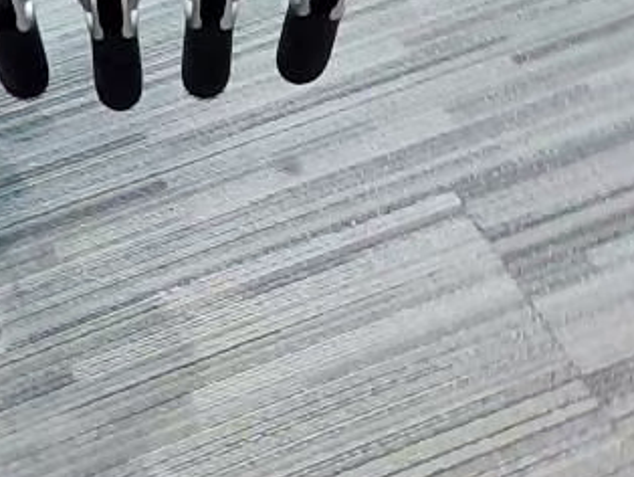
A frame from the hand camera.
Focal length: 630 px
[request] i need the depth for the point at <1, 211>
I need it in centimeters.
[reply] Roughly 61.9cm.
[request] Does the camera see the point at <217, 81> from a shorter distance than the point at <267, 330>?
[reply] Yes
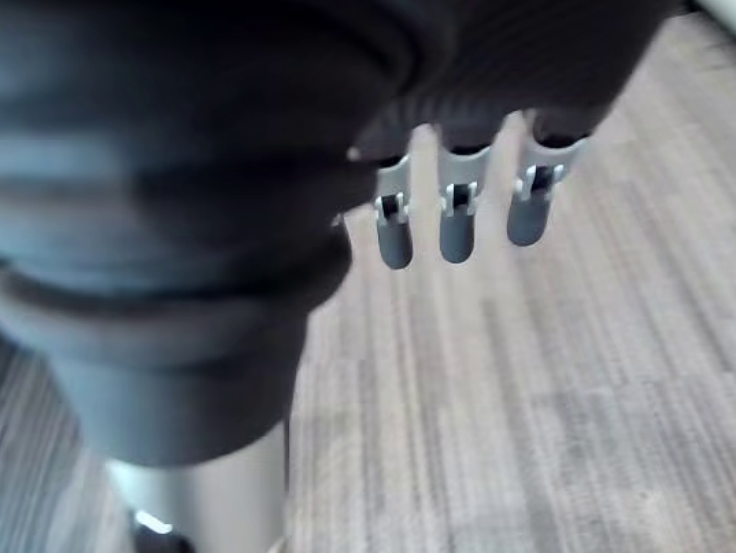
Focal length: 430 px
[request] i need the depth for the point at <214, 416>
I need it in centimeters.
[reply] Roughly 6.7cm.
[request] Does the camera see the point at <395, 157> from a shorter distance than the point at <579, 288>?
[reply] Yes
